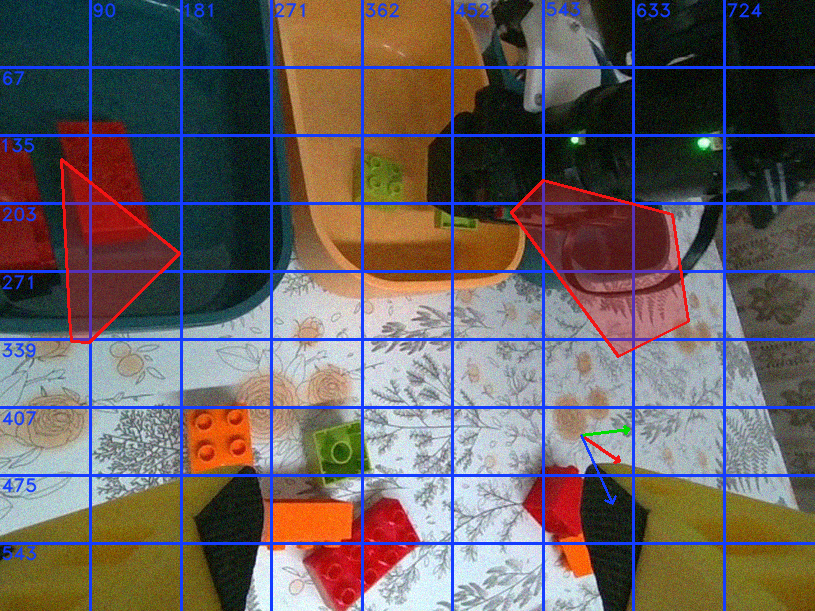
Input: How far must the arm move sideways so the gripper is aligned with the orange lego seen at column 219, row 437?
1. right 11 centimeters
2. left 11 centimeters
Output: 2. left 11 centimeters
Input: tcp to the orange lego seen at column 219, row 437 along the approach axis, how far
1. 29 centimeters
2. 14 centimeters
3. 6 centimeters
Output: 2. 14 centimeters
